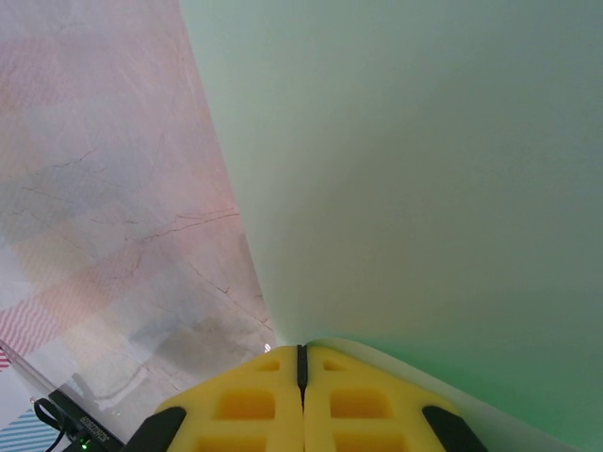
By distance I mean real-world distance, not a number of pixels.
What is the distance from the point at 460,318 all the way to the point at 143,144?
0.295 feet

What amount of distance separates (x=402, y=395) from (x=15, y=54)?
152mm

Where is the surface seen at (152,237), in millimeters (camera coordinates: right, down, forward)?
(-49, 3, 124)

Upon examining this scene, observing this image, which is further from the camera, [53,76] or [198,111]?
[53,76]

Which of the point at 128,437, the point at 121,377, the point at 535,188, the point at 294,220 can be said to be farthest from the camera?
the point at 128,437

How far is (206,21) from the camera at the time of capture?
0.07m

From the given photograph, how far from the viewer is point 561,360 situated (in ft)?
0.20

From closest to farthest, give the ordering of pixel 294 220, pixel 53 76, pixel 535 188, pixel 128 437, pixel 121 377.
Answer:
1. pixel 535 188
2. pixel 294 220
3. pixel 53 76
4. pixel 121 377
5. pixel 128 437

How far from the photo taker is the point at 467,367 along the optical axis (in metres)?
0.07

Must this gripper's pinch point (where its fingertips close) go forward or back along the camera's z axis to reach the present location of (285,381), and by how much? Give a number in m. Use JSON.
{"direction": "back", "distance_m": 0.022}

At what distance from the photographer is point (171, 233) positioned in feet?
0.38

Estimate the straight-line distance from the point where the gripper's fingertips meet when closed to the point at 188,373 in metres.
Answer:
0.09

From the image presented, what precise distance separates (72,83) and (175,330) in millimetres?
95

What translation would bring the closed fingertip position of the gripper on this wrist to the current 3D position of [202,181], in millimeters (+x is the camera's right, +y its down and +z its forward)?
(-26, -47, 2)

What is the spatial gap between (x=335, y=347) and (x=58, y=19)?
0.373 feet

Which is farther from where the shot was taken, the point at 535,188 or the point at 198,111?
the point at 198,111

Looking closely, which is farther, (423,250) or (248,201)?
(248,201)

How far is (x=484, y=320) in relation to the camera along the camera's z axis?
6.6 centimetres

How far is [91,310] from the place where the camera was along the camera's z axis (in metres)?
0.20

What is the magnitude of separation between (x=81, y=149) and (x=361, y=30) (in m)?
0.11

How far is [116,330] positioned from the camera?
0.631 ft

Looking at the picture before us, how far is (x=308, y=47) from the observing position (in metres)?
0.06

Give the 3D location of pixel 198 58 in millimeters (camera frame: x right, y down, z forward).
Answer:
(-21, -35, 77)

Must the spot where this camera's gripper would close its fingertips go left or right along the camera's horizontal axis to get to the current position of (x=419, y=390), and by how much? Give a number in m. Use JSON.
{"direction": "right", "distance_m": 0.021}

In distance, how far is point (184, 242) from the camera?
11.3cm

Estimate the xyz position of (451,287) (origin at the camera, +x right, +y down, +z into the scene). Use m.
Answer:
(0.028, 0.011, 0.067)

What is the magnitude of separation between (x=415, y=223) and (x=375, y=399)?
0.03m
